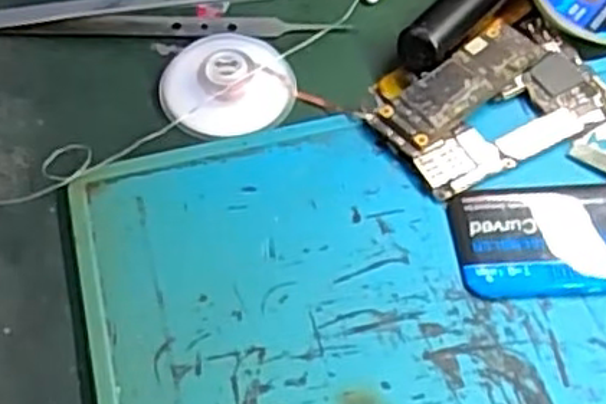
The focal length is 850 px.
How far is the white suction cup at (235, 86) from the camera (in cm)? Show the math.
Edges: (157, 86), (297, 85)
Real size ~ 4.7 cm
Size in the image = sqrt((297 - 157)**2 + (86 - 85)**2) = 140 px
Distance from the camera = focal length * real size / size in the image = 850 * 4.7 / 140 = 28.5 cm
